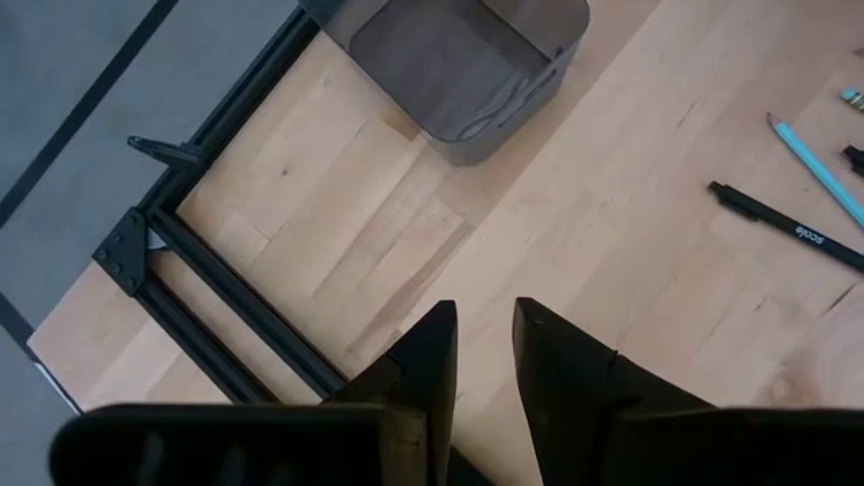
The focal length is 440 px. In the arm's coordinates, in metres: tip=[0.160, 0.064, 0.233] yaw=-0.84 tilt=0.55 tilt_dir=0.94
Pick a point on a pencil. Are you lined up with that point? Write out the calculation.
Pencil: at (787, 135)
Spot straight below the gripper: (489, 329)
Gap right in the picture ≈ 0.227 m
Gap up in the picture ≈ 0.143 m
Picture right, in the arm's axes = (cos(yaw), sin(yaw)) = (cos(-0.84), sin(-0.84)) = (0.667, -0.745)
Picture up, in the arm's axes = (-sin(yaw), cos(yaw)) = (0.745, 0.667)
Move = gap right * picture right + gap up * picture up = 0.227 * (0.667, -0.745) + 0.143 * (0.745, 0.667) = (0.258, -0.074) m
Goal = tip + move = (0.160, 0.064) + (0.258, -0.074) = (0.418, -0.010) m
Length of the move = sqrt(0.258^2 + (-0.074)^2) = 0.268 m
Lined up (within 0.02 m)? 0.268 >= 0.02, so no
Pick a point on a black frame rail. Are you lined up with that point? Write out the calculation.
Black frame rail: at (122, 255)
Spot straight below the gripper: (489, 329)
Gap right in the picture ≈ -0.324 m
Gap up in the picture ≈ 0.064 m
Picture right, in the arm's axes = (cos(yaw), sin(yaw)) = (cos(-0.84), sin(-0.84)) = (0.667, -0.745)
Picture up, in the arm's axes = (-sin(yaw), cos(yaw)) = (0.745, 0.667)
Move = gap right * picture right + gap up * picture up = -0.324 * (0.667, -0.745) + 0.064 * (0.745, 0.667) = (-0.168, 0.284) m
Goal = tip + move = (0.160, 0.064) + (-0.168, 0.284) = (-0.008, 0.348) m
Length of the move = sqrt((-0.168)^2 + 0.284^2) = 0.330 m
Lined up (within 0.02 m)? 0.330 >= 0.02, so no
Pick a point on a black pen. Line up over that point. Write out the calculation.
Black pen: at (733, 197)
Spot straight below the gripper: (489, 329)
Gap right in the picture ≈ 0.184 m
Gap up in the picture ≈ 0.096 m
Picture right, in the arm's axes = (cos(yaw), sin(yaw)) = (cos(-0.84), sin(-0.84)) = (0.667, -0.745)
Picture up, in the arm's axes = (-sin(yaw), cos(yaw)) = (0.745, 0.667)
Move = gap right * picture right + gap up * picture up = 0.184 * (0.667, -0.745) + 0.096 * (0.745, 0.667) = (0.194, -0.073) m
Goal = tip + move = (0.160, 0.064) + (0.194, -0.073) = (0.354, -0.009) m
Length of the move = sqrt(0.194^2 + (-0.073)^2) = 0.207 m
Lined up before the move (within 0.02 m)? 0.207 >= 0.02, so no
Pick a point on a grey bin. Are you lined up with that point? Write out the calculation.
Grey bin: at (466, 58)
Spot straight below the gripper: (489, 329)
Gap right in the picture ≈ -0.015 m
Gap up in the picture ≈ 0.234 m
Picture right, in the arm's axes = (cos(yaw), sin(yaw)) = (cos(-0.84), sin(-0.84)) = (0.667, -0.745)
Picture up, in the arm's axes = (-sin(yaw), cos(yaw)) = (0.745, 0.667)
Move = gap right * picture right + gap up * picture up = -0.015 * (0.667, -0.745) + 0.234 * (0.745, 0.667) = (0.164, 0.167) m
Goal = tip + move = (0.160, 0.064) + (0.164, 0.167) = (0.324, 0.231) m
Length of the move = sqrt(0.164^2 + 0.167^2) = 0.234 m
Lined up (within 0.02 m)? 0.234 >= 0.02, so no
